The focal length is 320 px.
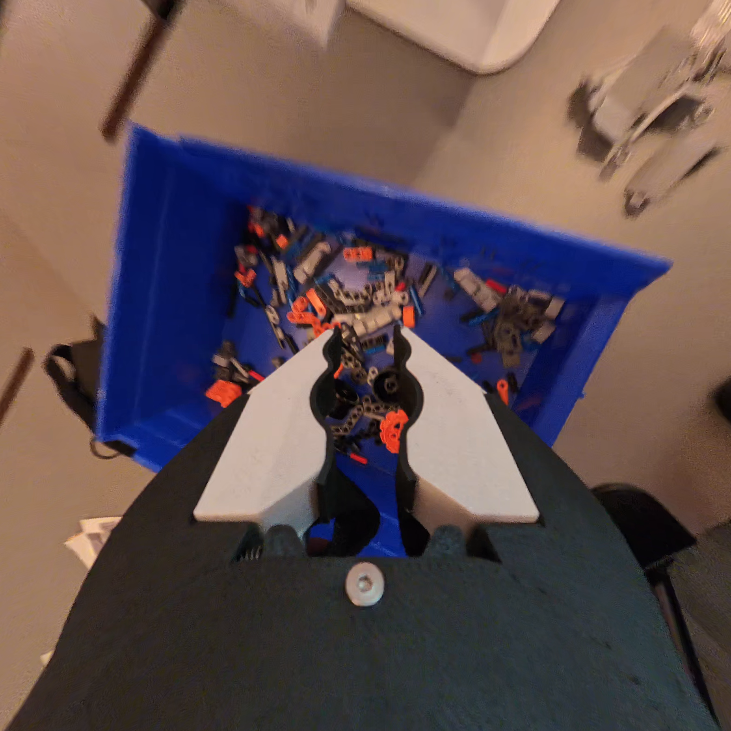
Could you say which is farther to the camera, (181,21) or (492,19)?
(181,21)

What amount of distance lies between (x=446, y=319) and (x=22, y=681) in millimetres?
1037

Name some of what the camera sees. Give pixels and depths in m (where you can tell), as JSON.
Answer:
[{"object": "orange gear", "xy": [392, 431]}, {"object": "blue bin", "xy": [161, 272], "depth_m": 0.226}]

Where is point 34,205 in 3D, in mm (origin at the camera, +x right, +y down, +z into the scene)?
(-362, -175, 349)

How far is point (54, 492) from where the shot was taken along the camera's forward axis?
1.566 ft

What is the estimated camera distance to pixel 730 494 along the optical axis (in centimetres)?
21.5

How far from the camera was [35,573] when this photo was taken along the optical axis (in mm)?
533

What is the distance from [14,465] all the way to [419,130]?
0.716 metres

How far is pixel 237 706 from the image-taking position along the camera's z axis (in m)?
0.039

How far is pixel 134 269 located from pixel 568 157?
29.6 centimetres

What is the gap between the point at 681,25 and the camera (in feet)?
0.598

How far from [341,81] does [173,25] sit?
16.5 cm

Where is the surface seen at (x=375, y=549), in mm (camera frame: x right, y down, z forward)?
(7, 122, 211)

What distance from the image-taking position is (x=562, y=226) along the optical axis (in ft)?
0.711

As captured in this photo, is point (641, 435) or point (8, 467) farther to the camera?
point (8, 467)

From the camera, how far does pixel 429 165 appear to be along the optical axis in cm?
23.3

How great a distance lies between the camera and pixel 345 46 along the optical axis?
235 mm

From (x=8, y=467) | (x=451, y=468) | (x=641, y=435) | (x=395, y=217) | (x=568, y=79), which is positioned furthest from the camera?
(x=8, y=467)
